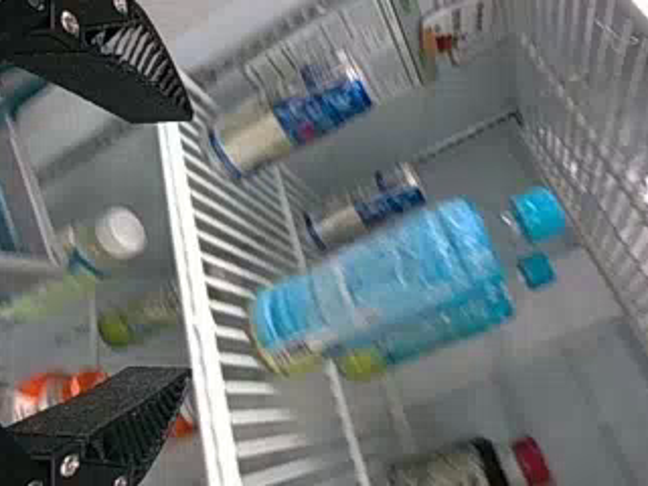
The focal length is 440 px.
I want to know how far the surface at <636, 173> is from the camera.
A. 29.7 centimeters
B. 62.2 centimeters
A
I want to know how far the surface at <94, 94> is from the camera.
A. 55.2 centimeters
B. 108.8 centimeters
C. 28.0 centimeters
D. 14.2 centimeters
D
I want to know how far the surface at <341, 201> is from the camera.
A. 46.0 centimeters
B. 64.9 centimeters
A
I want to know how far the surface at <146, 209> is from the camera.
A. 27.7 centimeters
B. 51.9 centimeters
B
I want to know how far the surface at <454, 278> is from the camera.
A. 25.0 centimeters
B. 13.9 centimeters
A
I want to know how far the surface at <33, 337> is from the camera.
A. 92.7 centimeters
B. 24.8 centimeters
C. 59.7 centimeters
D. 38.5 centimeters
C
